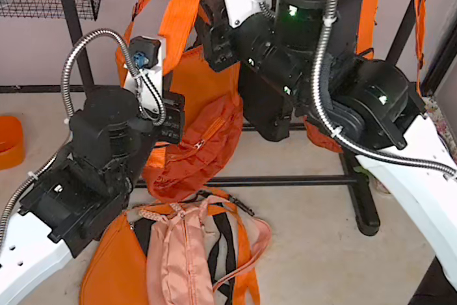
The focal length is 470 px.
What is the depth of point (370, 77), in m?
0.440
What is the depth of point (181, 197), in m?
0.843
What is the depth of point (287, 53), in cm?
43.0
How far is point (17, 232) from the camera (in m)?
0.465
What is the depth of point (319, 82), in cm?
41.2
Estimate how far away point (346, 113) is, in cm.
41.5
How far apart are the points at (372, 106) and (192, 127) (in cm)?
48.9
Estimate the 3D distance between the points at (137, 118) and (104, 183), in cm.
7.8
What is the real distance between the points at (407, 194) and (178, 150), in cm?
47.9
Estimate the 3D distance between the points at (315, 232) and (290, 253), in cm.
7.1
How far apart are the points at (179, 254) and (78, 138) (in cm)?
45.4
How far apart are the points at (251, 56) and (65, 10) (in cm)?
39.8
